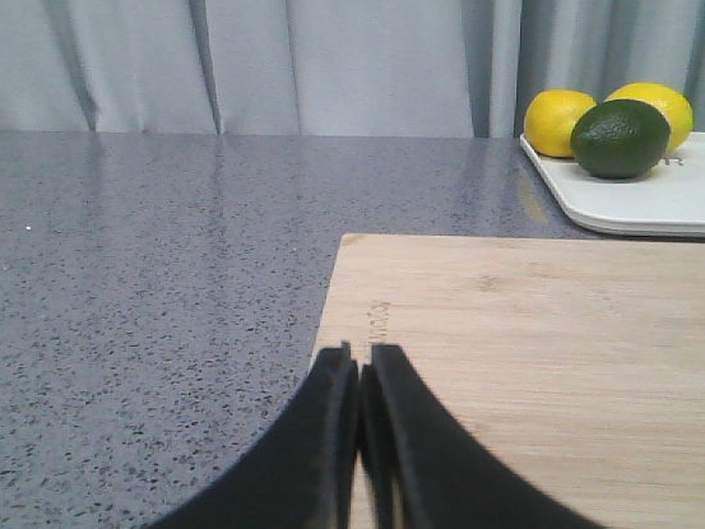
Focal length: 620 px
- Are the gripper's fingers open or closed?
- Closed, or very nearly so
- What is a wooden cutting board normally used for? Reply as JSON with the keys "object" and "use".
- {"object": "wooden cutting board", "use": "providing a surface for chopping and slicing food"}
- What is the distance between the camera and the pale wooden cutting board seen at 562,385? No need to be exact. Tell me briefly.
- Looks like 24 centimeters.
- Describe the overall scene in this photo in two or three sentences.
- A pale wooden board lies on a dark speckled surface, with the dark tips of a gripper reaching in from the bottom. At the upper right, two yellow items and a dark green one sit together on something flat and white. A light, pleated-looking backdrop runs along the back.
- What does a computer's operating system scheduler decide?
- It decides which process or thread runs on the processor and when.
